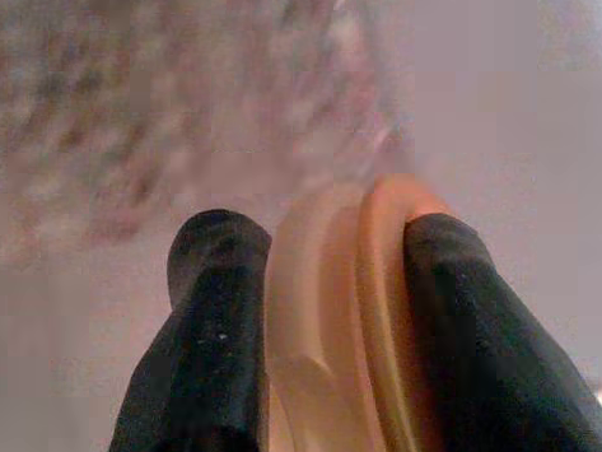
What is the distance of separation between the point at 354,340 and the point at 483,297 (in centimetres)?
1.7

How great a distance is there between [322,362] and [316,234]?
0.02 meters

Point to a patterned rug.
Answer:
[78,99]

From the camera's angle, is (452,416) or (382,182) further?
(382,182)

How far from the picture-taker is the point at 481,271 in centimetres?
7.0

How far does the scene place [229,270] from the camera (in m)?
0.07

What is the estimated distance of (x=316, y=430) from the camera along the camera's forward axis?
6.5 centimetres

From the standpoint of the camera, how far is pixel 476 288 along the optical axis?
0.07 metres

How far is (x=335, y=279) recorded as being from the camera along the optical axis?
75 millimetres

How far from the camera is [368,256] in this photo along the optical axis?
0.247 feet

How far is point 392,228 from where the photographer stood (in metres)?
0.08

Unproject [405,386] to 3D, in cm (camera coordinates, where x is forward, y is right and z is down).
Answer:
(6.3, 1.3, 1.9)

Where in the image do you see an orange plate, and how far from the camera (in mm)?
[344,343], 68 mm

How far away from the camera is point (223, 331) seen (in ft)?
0.20

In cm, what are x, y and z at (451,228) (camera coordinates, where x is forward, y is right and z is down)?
(8.2, 2.4, 0.0)
